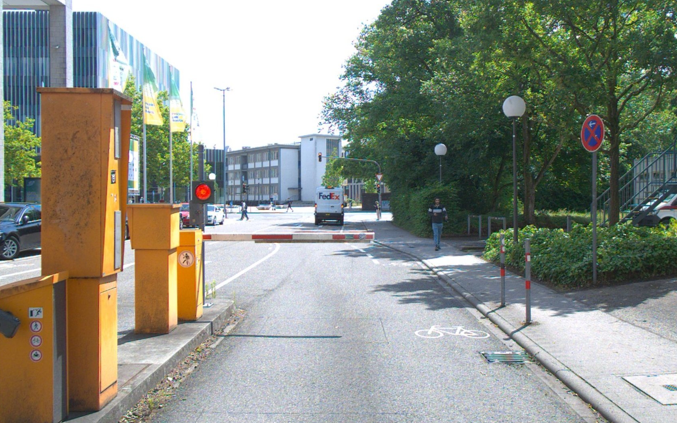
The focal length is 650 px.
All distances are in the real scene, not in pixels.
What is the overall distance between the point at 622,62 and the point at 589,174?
17.1 meters

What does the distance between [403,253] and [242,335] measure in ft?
42.7

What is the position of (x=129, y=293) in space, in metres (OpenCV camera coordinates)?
(-3.47, 1.30, 10.97)

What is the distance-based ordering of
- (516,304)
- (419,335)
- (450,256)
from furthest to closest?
1. (450,256)
2. (516,304)
3. (419,335)

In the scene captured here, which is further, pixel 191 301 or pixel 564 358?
pixel 191 301

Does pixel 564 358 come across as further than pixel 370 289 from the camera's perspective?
No

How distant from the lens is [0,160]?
21718 millimetres

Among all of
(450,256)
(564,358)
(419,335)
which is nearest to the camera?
(564,358)

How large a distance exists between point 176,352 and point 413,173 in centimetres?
2835

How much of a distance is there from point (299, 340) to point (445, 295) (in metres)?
4.27

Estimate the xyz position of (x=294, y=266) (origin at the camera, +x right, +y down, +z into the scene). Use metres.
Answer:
(-1.06, 1.28, 15.81)

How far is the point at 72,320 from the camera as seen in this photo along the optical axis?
437 centimetres

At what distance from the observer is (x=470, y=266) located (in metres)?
15.1

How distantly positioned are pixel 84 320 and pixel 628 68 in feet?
38.0

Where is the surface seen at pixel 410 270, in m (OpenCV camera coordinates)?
(1.68, 1.31, 15.08)

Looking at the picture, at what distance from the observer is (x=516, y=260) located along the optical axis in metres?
14.2

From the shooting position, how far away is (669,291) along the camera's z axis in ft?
31.4

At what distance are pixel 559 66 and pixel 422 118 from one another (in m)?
23.9

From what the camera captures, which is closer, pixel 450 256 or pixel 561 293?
pixel 561 293

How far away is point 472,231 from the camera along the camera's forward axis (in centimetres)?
2774

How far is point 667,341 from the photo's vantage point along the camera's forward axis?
6.74m

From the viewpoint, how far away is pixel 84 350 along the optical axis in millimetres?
4414

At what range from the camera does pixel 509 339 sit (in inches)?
294
